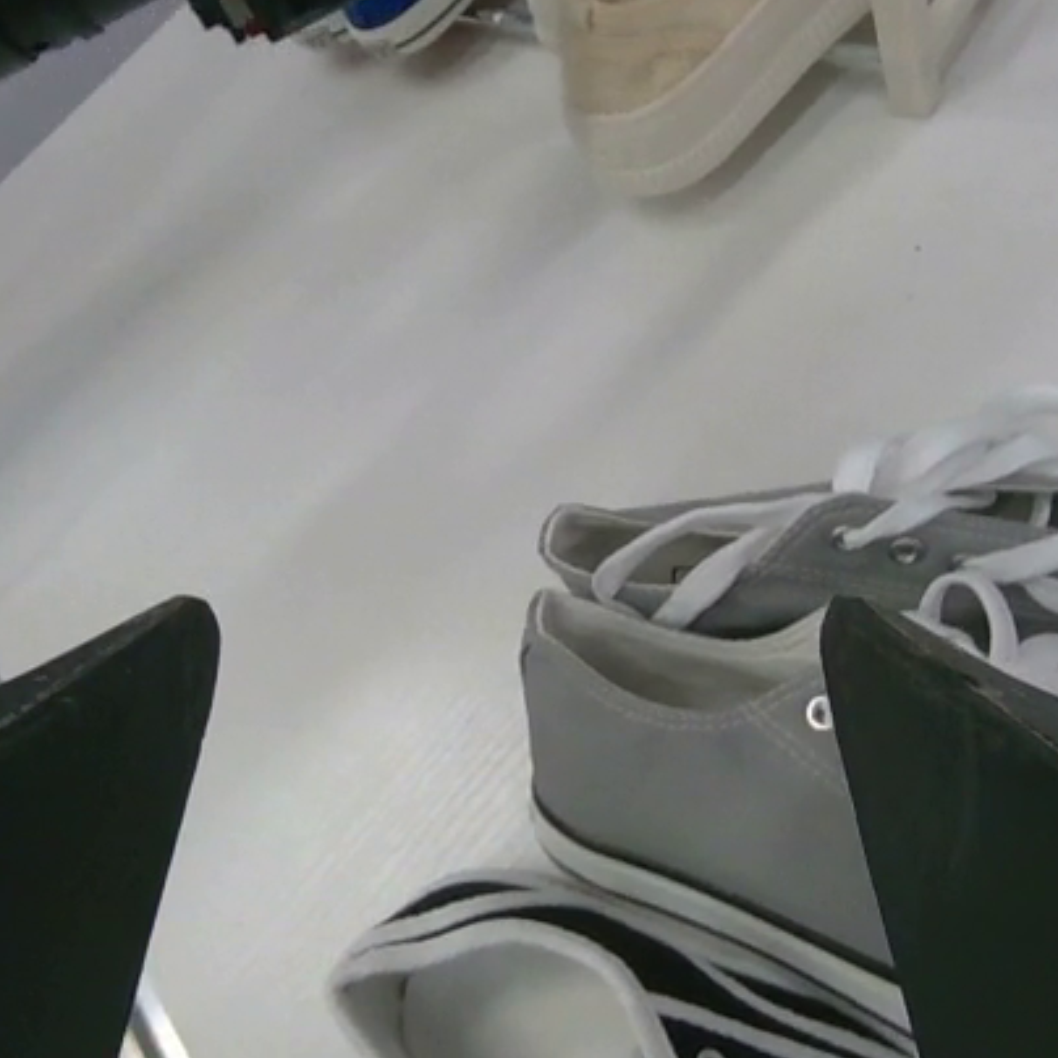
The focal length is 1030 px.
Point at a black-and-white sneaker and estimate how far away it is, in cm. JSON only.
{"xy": [509, 991], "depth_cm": 29.9}
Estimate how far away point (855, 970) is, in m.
0.253
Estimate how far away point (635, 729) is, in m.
0.291
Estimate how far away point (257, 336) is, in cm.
56.4
